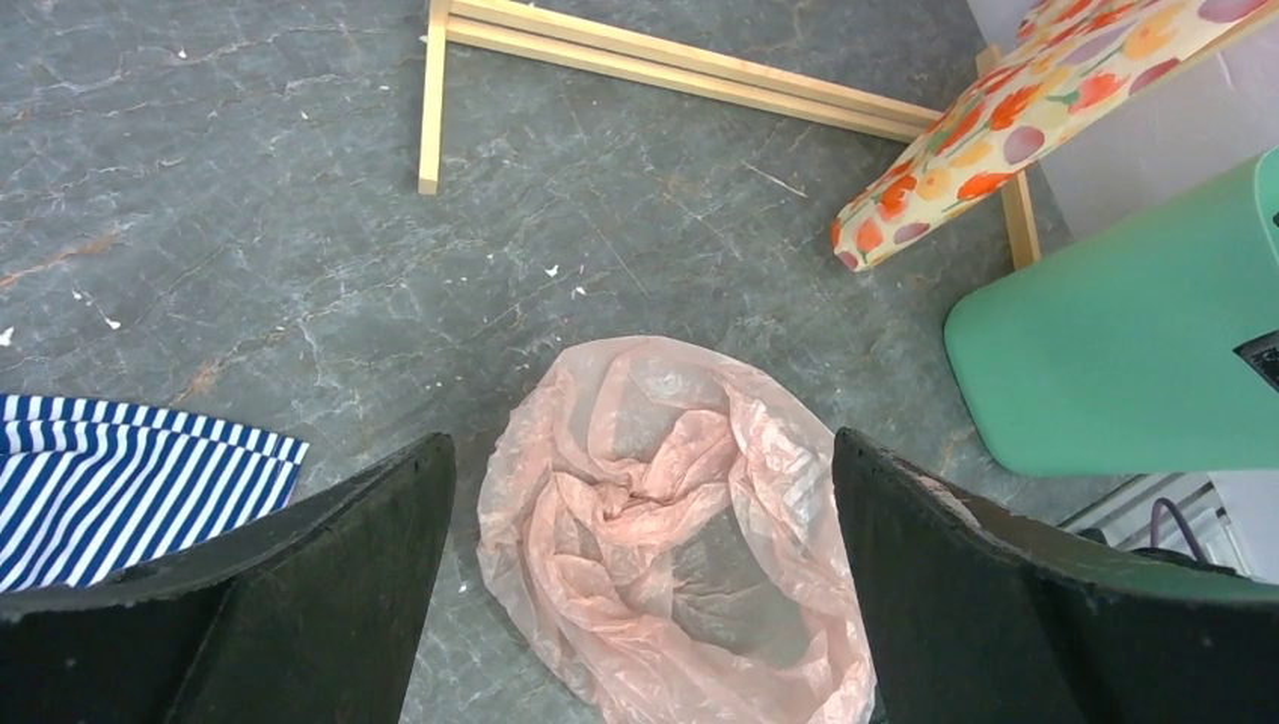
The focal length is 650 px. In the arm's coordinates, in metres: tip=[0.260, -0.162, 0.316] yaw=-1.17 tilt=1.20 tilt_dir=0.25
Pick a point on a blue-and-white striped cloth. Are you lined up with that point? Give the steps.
Blue-and-white striped cloth: pixel (130, 478)
Spot straight below the gripper: (490, 516)
Offset right in the picture ~ -0.190 m
Offset up in the picture ~ 0.018 m
Picture right, in the arm's axes = (cos(yaw), sin(yaw)) = (cos(-1.17), sin(-1.17)) = (0.390, -0.921)
Picture up, in the arm's axes = (-sin(yaw), cos(yaw)) = (0.921, 0.390)
Move = offset right * picture right + offset up * picture up = -0.190 * (0.390, -0.921) + 0.018 * (0.921, 0.390) = (-0.058, 0.182) m
Target = tip + move = (0.260, -0.162) + (-0.058, 0.182) = (0.202, 0.020) m
Length of the move = sqrt((-0.058)**2 + 0.182**2) = 0.191 m
Lined up (within 0.02 m)? 0.191 >= 0.02, so no
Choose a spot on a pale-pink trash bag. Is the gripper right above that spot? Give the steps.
Pale-pink trash bag: pixel (664, 561)
Spot straight below the gripper: (490, 516)
Offset right in the picture ~ 0.125 m
Offset up in the picture ~ -0.027 m
Picture right, in the arm's axes = (cos(yaw), sin(yaw)) = (cos(-1.17), sin(-1.17)) = (0.390, -0.921)
Picture up, in the arm's axes = (-sin(yaw), cos(yaw)) = (0.921, 0.390)
Move = offset right * picture right + offset up * picture up = 0.125 * (0.390, -0.921) + (-0.027) * (0.921, 0.390) = (0.024, -0.126) m
Target = tip + move = (0.260, -0.162) + (0.024, -0.126) = (0.284, -0.288) m
Length of the move = sqrt(0.024**2 + (-0.126)**2) = 0.128 m
Lined up (within 0.02 m)? 0.128 >= 0.02, so no
